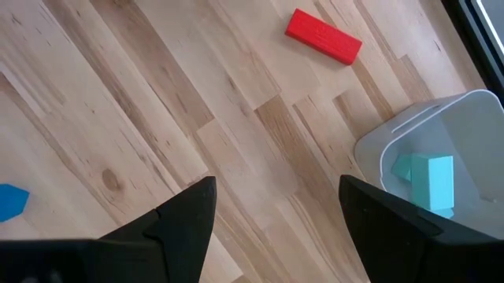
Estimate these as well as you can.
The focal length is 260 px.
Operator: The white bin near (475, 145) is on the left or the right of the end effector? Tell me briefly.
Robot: Right, that's it.
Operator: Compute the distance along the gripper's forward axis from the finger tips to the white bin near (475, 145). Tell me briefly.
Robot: About 19.8 cm along the axis.
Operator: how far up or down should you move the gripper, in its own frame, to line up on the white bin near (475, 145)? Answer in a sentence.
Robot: It's 5.9 cm down.
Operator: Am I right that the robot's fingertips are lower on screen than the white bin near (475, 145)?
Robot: Yes.
